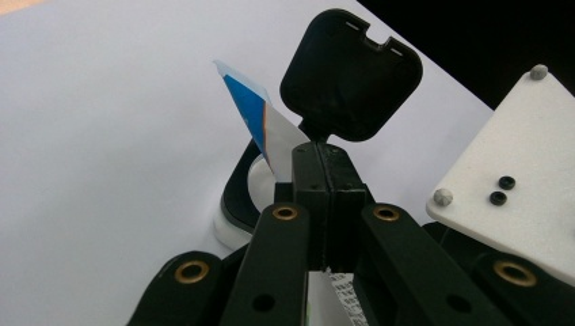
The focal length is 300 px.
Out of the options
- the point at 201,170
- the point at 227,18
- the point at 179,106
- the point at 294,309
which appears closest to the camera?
the point at 294,309

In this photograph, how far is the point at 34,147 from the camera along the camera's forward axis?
229mm

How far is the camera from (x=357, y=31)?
0.534 feet

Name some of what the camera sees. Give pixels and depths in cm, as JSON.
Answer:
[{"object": "small white-and-black container", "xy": [233, 207], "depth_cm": 17.4}]

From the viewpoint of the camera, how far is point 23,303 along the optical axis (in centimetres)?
18.7

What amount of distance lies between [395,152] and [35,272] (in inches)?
13.48

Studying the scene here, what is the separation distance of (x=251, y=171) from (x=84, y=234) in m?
0.136

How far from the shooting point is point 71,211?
217mm

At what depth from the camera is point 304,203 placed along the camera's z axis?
0.281ft

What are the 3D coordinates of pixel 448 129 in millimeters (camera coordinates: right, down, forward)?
(217, -45, 395)

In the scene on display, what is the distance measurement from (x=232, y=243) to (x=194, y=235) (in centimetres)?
3.3

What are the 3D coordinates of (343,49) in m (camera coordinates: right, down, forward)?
(0.032, -0.065, 0.169)

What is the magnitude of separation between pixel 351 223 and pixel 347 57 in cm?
11.6

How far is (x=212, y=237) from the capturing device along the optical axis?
241mm

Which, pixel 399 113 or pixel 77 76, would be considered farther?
pixel 399 113

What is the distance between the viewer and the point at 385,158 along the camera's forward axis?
33.8 cm

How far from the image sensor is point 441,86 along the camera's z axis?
0.433m

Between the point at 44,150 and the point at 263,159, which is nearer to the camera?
the point at 263,159
